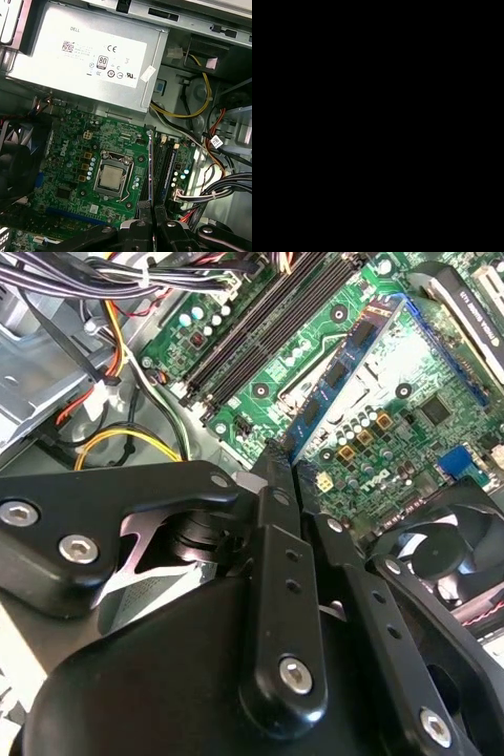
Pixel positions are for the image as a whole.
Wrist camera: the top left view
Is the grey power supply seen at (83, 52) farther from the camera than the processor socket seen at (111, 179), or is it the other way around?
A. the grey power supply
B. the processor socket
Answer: B
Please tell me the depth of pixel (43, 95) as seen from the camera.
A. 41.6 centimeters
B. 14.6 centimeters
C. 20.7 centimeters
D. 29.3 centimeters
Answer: D
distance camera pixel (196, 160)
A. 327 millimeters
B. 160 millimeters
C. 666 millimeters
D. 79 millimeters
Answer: A
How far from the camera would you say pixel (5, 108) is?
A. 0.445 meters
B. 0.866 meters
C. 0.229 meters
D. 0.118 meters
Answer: C
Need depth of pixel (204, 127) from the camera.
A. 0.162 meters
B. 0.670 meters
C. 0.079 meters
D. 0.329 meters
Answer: D
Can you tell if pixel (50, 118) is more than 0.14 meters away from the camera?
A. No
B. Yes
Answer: B
